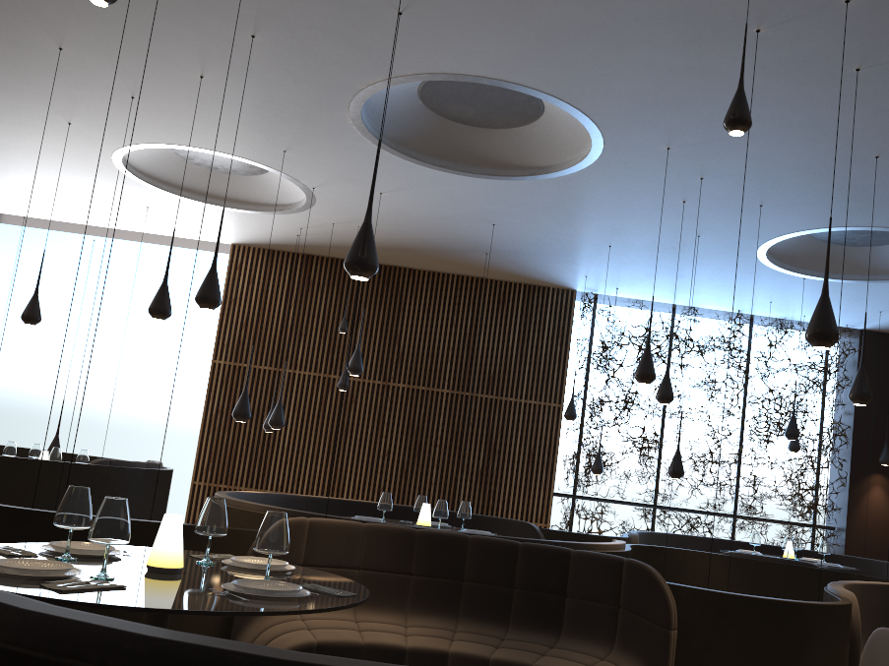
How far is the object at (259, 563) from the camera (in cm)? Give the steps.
Edge pixels: (223, 560), (293, 565)
Real size ≈ 32.6 cm
Apparent size = sqrt((293 - 223)^2 + (565 - 560)^2) = 70 px
Focal length ≈ 870 px
Distance from the camera = focal length * real size / apparent size = 870 * 32.6 / 70 = 405.2 cm
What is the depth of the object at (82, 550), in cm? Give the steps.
Edge pixels: (42, 550), (121, 550)
Real size ≈ 34.3 cm
Apparent size = 121 - 42 = 79 px
Distance from the camera = focal length * real size / apparent size = 870 * 34.3 / 79 = 377.7 cm
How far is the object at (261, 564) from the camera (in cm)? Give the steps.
Edge pixels: (221, 560), (294, 566)
Real size ≈ 33.7 cm
Apparent size = sqrt((294 - 221)^2 + (566 - 560)^2) = 73 px
Distance from the camera = focal length * real size / apparent size = 870 * 33.7 / 73 = 401.6 cm
